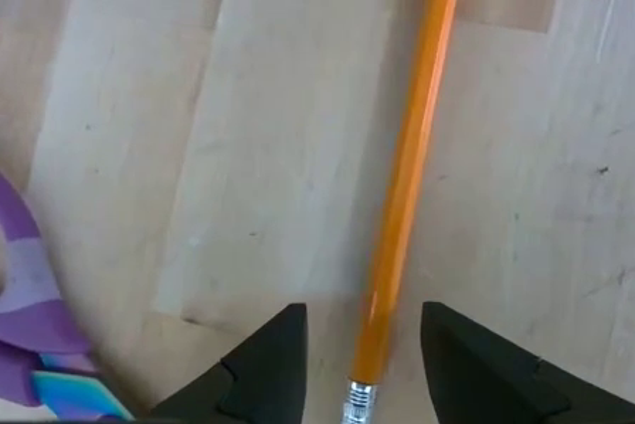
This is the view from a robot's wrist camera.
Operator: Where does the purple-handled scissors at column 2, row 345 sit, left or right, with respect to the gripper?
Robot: My answer: left.
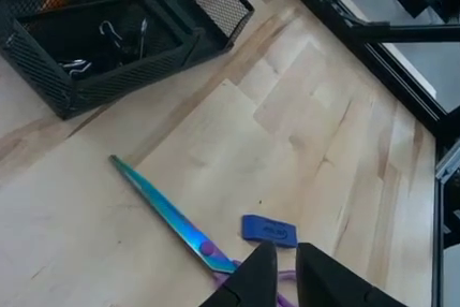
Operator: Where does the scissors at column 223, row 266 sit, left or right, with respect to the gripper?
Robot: My answer: left.
